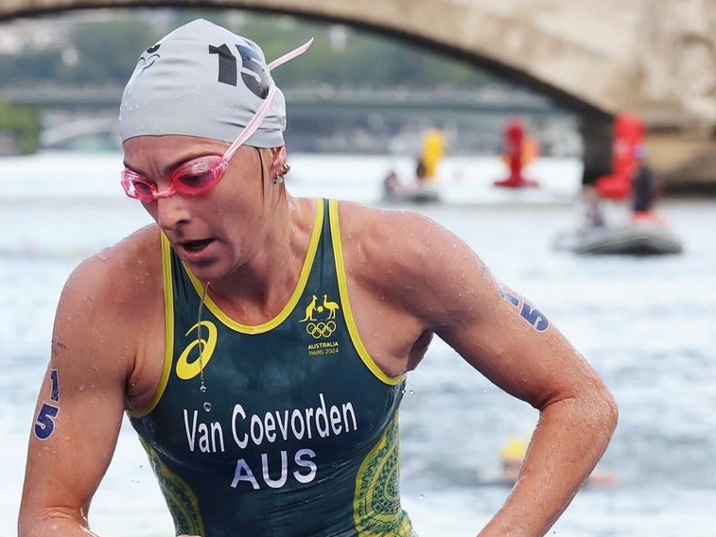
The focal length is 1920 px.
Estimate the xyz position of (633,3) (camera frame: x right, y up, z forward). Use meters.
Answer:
(6.13, 5.91, 42.74)

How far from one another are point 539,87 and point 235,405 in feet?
138

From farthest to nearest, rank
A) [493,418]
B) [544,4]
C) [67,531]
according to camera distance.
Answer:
[544,4]
[493,418]
[67,531]

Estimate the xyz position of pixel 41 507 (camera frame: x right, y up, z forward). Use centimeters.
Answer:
(-57, -43, 343)

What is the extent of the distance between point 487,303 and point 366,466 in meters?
0.40

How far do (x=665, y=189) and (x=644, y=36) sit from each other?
349 cm

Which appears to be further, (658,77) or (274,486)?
(658,77)

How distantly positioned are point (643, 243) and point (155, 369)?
84.3 ft

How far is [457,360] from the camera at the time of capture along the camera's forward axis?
698 inches

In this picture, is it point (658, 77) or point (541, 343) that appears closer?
point (541, 343)

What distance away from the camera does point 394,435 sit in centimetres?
379

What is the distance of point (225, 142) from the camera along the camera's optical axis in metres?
3.32

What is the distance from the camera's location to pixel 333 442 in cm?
361

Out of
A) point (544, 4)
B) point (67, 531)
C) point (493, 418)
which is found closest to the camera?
point (67, 531)

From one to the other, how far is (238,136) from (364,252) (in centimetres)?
39

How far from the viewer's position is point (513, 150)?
58609mm

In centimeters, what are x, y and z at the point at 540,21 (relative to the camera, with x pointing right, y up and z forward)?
(403, 547, 4242)

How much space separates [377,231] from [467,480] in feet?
24.3

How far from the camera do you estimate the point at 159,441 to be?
11.9 ft

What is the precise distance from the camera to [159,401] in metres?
3.54

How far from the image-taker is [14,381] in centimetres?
1490

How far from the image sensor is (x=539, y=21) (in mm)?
42420

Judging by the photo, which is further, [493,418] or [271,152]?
[493,418]
